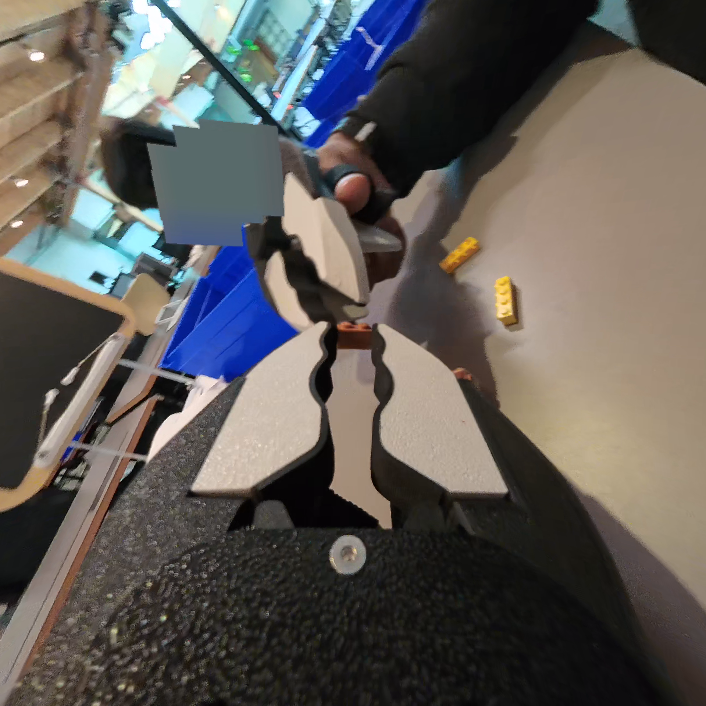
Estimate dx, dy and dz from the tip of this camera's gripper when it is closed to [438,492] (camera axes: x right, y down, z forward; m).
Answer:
(0.019, 0.041, -0.080)

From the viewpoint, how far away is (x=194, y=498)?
6.1 cm

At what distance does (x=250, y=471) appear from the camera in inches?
2.58

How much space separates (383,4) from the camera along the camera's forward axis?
656 mm

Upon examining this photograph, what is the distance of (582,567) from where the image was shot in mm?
51

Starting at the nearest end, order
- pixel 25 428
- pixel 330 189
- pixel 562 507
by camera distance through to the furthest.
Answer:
1. pixel 562 507
2. pixel 330 189
3. pixel 25 428

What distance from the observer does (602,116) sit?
0.709ft

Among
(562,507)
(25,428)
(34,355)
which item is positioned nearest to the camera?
(562,507)

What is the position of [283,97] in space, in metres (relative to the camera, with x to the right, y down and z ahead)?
(-0.897, -3.302, 3.835)

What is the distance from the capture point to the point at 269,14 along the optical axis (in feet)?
15.082

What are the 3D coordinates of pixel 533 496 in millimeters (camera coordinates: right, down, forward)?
(38, 30, 62)

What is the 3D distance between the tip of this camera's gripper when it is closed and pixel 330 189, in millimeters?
81

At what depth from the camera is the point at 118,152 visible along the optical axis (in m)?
0.156

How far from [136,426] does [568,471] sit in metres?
1.796

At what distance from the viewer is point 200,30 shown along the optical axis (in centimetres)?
437.7

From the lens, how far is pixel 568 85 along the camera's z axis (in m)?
0.255

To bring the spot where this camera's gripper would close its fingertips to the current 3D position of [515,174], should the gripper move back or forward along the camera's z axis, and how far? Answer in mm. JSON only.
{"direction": "forward", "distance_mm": 109}

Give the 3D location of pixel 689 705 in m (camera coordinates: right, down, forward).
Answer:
(0.106, 0.111, 0.093)

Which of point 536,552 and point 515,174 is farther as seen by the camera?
point 515,174

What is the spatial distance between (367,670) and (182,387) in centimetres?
219.3

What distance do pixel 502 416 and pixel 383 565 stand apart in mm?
52

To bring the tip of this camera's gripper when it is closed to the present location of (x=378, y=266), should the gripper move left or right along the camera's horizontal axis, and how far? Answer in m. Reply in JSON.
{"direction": "right", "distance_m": 0.020}

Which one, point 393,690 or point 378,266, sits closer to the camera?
point 393,690

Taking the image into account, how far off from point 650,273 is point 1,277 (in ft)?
2.485

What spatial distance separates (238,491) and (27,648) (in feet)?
5.991

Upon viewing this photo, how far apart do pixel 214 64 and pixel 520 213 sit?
1.521 metres

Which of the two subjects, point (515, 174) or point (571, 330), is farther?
point (515, 174)
